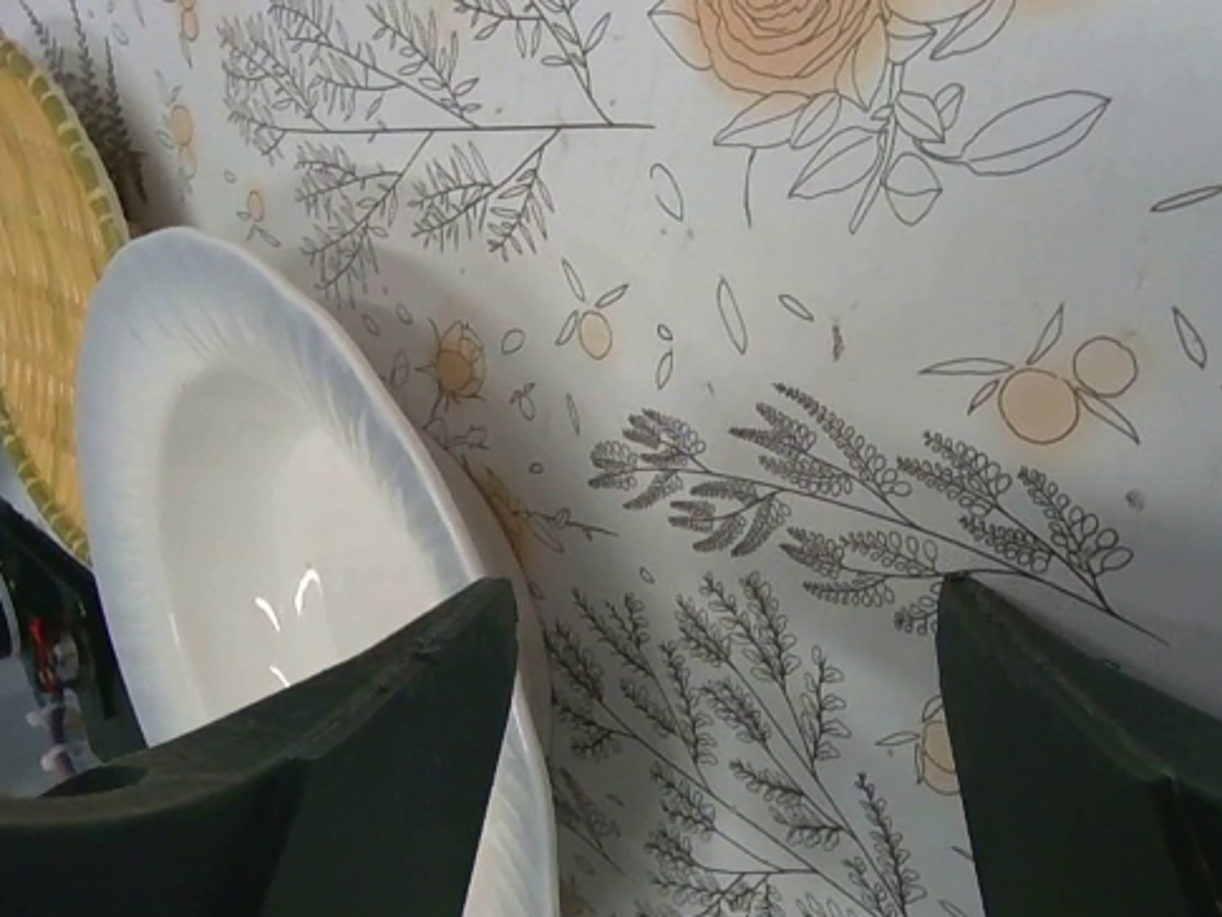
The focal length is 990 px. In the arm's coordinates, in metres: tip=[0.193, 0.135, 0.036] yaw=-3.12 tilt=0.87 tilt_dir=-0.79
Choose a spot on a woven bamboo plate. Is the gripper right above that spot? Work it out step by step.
Woven bamboo plate: pixel (36, 227)
Spot straight below the gripper: (824, 552)
Error right in the picture: about -0.327 m
Error up in the picture: about 0.046 m
Picture right, in the arm's axes = (cos(yaw), sin(yaw)) = (cos(-3.12), sin(-3.12)) = (-1.000, -0.022)
Picture up, in the arm's axes = (-sin(yaw), cos(yaw)) = (0.022, -1.000)
Move = error right * picture right + error up * picture up = -0.327 * (-1.000, -0.022) + 0.046 * (0.022, -1.000) = (0.328, -0.039) m
Target = tip + move = (0.193, 0.135) + (0.328, -0.039) = (0.521, 0.096) m
Length of the move = sqrt(0.328^2 + (-0.039)^2) = 0.330 m
Lined up (within 0.02 m)? 0.330 >= 0.02, so no
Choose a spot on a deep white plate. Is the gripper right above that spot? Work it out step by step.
Deep white plate: pixel (275, 522)
Spot straight below the gripper: (824, 552)
Error right in the picture: about -0.174 m
Error up in the picture: about -0.029 m, ignoring height (the point only appears above the landing spot because of the viewpoint)
Picture right, in the arm's axes = (cos(yaw), sin(yaw)) = (cos(-3.12), sin(-3.12)) = (-1.000, -0.022)
Picture up, in the arm's axes = (-sin(yaw), cos(yaw)) = (0.022, -1.000)
Move = error right * picture right + error up * picture up = -0.174 * (-1.000, -0.022) + (-0.029) * (0.022, -1.000) = (0.173, 0.033) m
Target = tip + move = (0.193, 0.135) + (0.173, 0.033) = (0.366, 0.168) m
Length of the move = sqrt(0.173^2 + 0.033^2) = 0.176 m
Lined up (within 0.02 m)? 0.176 >= 0.02, so no
